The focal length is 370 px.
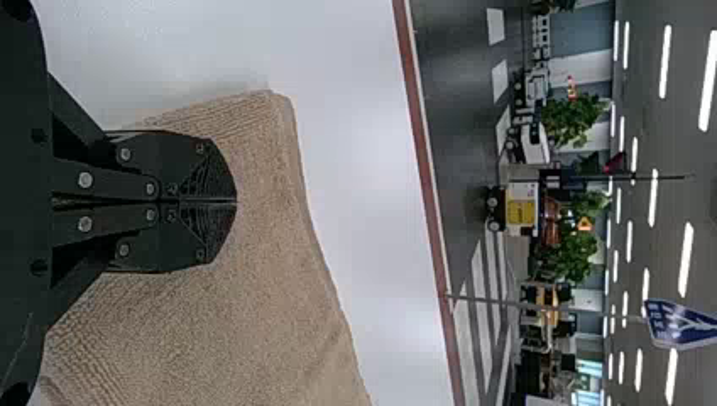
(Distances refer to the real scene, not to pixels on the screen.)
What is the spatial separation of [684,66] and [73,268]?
24.274ft

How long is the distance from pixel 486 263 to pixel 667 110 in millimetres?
4200

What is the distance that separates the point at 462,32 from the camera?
4.057 m

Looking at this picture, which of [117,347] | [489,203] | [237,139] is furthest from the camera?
[489,203]

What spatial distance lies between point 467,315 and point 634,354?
5007 millimetres

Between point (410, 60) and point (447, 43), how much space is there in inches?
44.70

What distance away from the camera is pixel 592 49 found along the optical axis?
7.393 metres

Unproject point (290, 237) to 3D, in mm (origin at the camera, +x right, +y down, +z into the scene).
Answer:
(-52, 27, 276)

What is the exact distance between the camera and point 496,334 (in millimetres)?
5759

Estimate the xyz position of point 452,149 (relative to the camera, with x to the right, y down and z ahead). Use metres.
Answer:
(0.940, -0.520, 3.683)

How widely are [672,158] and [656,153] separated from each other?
0.624 metres

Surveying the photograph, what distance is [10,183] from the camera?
0.286ft

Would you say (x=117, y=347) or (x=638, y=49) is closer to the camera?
(x=117, y=347)

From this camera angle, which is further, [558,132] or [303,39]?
[558,132]

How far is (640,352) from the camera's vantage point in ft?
21.661

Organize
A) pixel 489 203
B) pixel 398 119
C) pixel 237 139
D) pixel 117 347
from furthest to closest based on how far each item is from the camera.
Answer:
pixel 489 203 > pixel 398 119 > pixel 237 139 > pixel 117 347

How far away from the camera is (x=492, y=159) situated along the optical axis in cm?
576.7

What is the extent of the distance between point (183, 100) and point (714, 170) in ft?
20.319

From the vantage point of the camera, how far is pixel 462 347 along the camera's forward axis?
3.894 m

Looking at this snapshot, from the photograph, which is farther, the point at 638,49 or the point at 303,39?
the point at 638,49

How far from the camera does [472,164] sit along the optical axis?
450.0 centimetres

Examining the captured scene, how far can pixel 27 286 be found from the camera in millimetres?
91

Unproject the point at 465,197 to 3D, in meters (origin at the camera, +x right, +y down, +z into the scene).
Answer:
(1.210, -0.049, 4.139)
